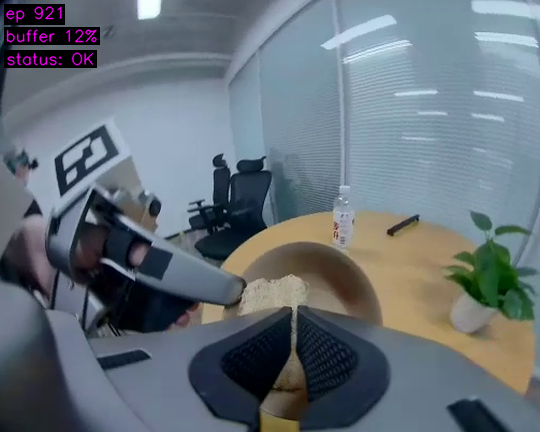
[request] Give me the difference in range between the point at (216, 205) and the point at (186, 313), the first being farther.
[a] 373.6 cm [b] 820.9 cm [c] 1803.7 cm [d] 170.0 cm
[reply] d
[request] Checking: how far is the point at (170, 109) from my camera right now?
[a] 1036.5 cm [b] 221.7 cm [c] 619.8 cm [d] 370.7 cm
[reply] b
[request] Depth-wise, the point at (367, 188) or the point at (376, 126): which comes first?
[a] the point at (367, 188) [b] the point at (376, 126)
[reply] b
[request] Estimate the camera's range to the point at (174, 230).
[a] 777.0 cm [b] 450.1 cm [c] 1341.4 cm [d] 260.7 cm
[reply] d
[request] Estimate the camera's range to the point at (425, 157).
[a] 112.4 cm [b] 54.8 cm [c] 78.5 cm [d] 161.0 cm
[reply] b
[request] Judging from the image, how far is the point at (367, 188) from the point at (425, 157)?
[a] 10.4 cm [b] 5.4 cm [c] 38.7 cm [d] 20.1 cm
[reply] c
